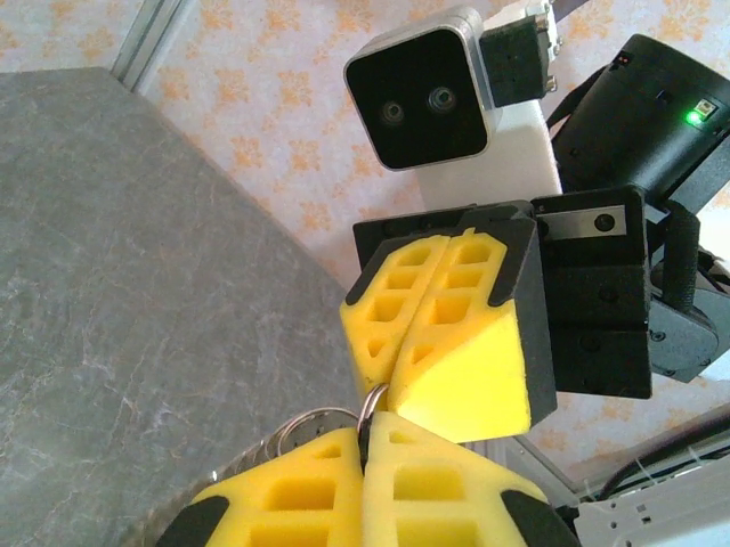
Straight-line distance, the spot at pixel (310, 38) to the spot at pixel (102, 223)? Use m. 0.354 m.
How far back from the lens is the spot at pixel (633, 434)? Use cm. 72.3 cm.
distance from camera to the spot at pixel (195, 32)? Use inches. 24.3 in.
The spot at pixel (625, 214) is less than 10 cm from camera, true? No.
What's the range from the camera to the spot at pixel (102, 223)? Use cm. 45.4 cm.
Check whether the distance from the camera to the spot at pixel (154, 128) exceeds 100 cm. No.
